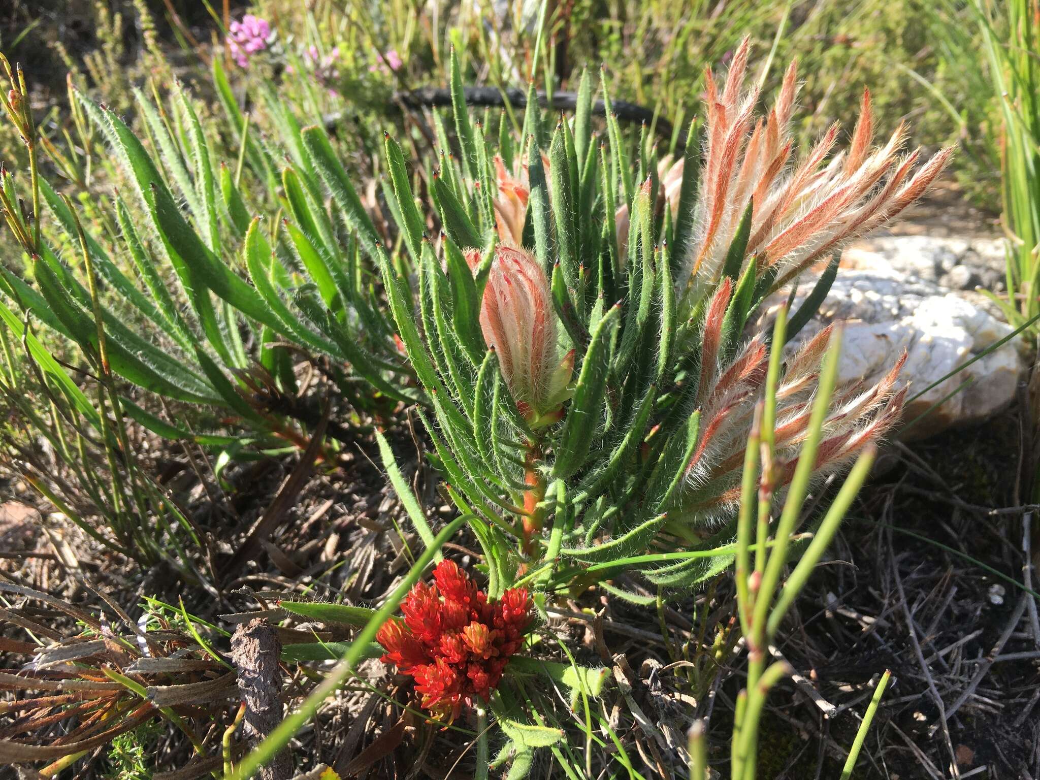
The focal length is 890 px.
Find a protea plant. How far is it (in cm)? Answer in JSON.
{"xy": [632, 320], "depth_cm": 45.5}
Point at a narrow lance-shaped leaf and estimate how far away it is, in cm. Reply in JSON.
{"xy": [586, 400], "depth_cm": 41.5}
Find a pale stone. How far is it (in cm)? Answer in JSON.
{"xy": [924, 340], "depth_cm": 64.0}
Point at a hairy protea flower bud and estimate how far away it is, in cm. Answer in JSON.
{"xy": [794, 188], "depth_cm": 43.8}
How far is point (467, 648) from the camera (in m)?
0.441
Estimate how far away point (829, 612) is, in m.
0.540
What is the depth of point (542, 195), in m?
0.483
